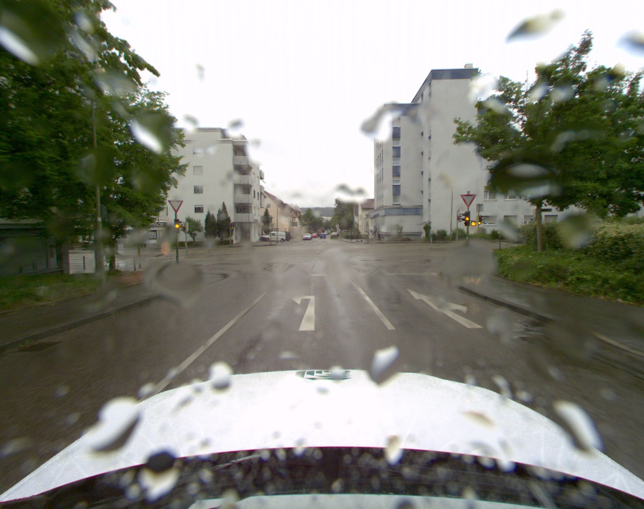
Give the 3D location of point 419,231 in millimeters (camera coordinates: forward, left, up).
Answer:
(49350, -14315, 3305)

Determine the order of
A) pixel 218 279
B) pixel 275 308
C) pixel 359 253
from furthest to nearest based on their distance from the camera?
pixel 359 253 > pixel 218 279 > pixel 275 308

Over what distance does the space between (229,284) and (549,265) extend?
35.0ft

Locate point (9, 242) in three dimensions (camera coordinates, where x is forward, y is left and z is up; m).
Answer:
(13.80, 12.98, 0.48)

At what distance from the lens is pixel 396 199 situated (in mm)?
49554

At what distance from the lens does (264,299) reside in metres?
9.11

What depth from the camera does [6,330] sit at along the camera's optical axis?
5.77 m

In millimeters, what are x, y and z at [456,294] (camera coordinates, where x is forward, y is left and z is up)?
(9415, -3740, -1088)

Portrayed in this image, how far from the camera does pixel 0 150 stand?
6.76 meters

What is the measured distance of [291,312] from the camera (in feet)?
24.3

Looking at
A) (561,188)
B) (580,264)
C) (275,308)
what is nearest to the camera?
(275,308)

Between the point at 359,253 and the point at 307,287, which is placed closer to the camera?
the point at 307,287

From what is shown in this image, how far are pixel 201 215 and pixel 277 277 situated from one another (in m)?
36.7

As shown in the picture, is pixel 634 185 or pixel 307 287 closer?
pixel 307 287

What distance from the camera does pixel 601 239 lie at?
9070 millimetres

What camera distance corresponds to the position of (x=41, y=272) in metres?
15.3

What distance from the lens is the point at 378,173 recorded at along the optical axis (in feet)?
187

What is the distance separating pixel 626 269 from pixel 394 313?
19.8ft

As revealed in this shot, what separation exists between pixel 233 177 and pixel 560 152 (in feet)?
137

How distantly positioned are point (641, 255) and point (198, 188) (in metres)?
50.5

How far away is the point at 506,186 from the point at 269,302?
1210 cm

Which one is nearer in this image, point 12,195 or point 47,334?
point 47,334

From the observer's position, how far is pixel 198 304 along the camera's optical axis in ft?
28.6
